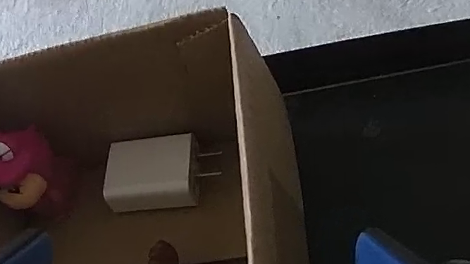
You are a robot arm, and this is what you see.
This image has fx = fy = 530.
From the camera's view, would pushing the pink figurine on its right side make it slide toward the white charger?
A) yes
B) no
B)
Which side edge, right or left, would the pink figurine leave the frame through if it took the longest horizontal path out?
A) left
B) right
B)
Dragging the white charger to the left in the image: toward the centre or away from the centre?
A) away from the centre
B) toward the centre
A)
